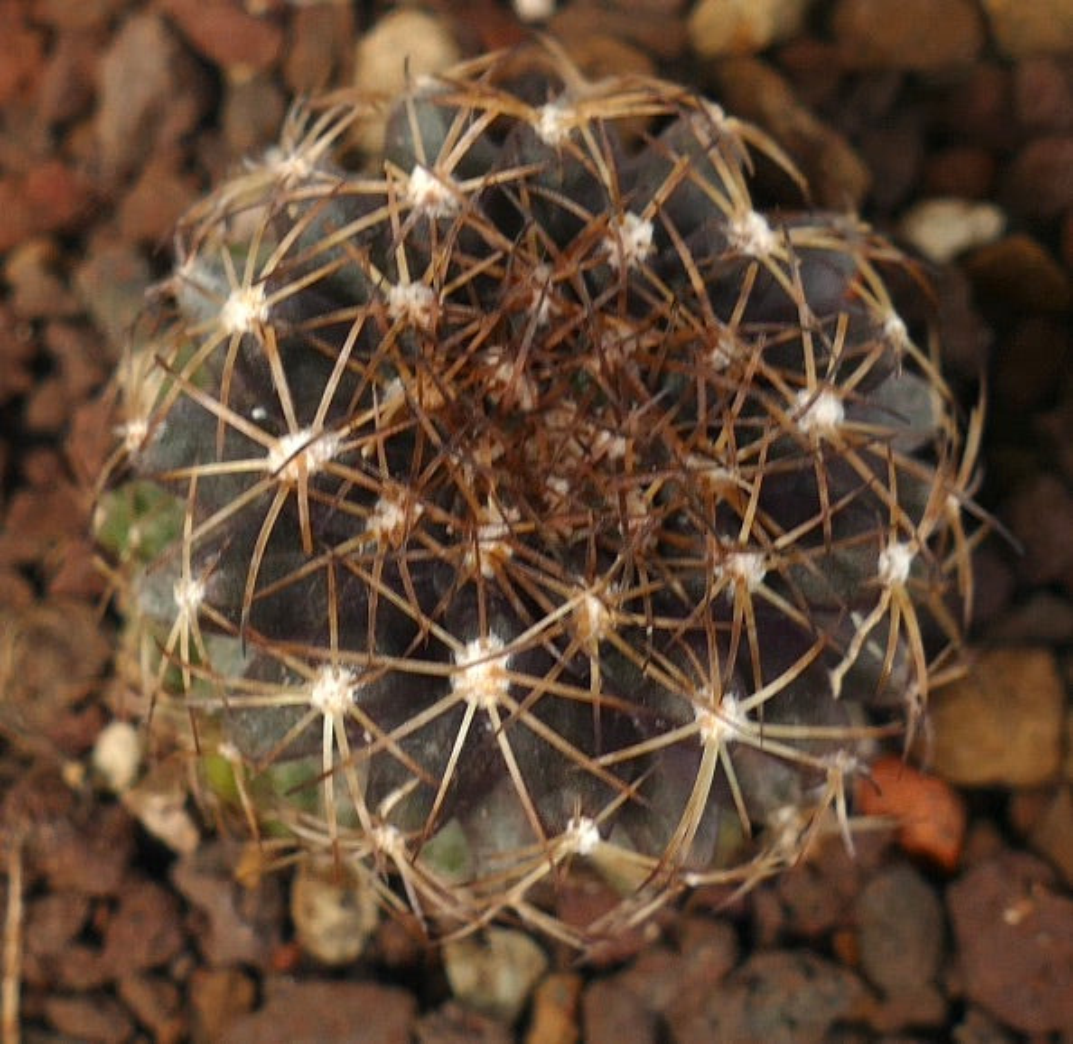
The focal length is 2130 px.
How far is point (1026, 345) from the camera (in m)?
0.143
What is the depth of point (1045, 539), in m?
0.138
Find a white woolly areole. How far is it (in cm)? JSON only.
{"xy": [494, 537], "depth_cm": 10.2}
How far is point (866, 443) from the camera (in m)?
0.108
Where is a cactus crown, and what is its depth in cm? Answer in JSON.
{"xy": [535, 499], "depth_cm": 10.6}
